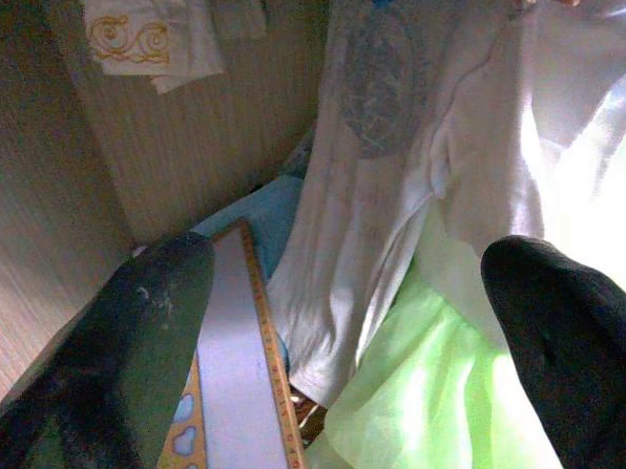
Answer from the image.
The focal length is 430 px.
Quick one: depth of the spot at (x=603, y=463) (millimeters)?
roughly 61 mm
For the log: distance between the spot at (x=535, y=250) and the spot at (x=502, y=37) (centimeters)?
roughly 17.6 cm
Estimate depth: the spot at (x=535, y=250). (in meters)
roughly 0.088 m
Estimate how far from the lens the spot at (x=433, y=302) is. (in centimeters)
roughly 33.4 cm
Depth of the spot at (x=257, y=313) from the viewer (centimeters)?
roughly 50.1 cm
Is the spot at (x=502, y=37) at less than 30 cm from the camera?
yes
